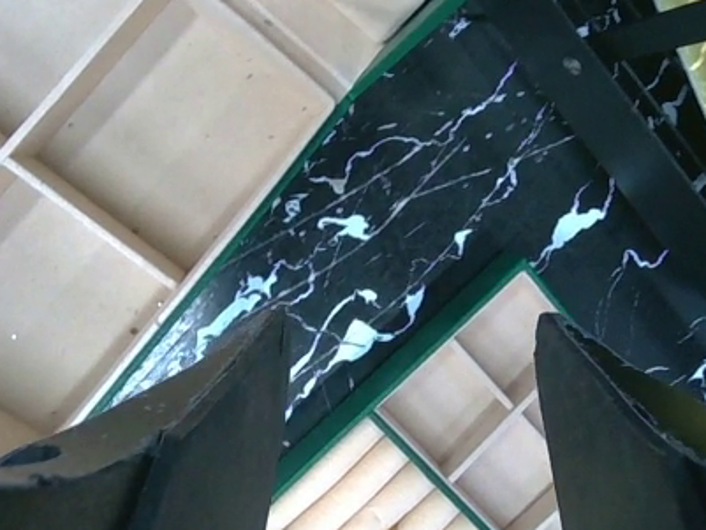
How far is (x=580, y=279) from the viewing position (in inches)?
12.11

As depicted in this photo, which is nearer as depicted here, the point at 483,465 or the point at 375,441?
the point at 375,441

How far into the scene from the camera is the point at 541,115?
0.29 m

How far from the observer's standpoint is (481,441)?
0.29 metres

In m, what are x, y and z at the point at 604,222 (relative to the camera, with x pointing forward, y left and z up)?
(0.306, -0.115, 0.019)

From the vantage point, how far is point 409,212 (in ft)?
0.95

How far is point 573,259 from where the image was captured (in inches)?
12.03

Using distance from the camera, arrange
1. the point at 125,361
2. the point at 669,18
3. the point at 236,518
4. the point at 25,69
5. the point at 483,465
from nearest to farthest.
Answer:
the point at 236,518, the point at 669,18, the point at 125,361, the point at 25,69, the point at 483,465

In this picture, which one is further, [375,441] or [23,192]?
[375,441]

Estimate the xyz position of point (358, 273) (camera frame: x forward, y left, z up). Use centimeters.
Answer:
(29.1, -0.3, -0.4)

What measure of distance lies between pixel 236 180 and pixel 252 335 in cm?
15.4

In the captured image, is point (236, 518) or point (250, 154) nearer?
point (236, 518)

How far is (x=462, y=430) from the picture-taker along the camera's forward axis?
30.2cm

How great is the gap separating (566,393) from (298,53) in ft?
0.48

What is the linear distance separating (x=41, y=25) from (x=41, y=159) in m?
0.05

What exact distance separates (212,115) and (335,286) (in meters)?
0.08

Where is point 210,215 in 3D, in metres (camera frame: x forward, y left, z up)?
(0.273, 0.055, 0.019)

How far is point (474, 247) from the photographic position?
29.8 centimetres

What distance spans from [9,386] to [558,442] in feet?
0.73

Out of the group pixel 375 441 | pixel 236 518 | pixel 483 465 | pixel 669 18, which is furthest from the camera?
pixel 483 465

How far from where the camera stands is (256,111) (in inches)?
10.64

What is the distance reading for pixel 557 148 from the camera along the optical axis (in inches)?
11.72

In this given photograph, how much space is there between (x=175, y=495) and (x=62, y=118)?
0.21 m
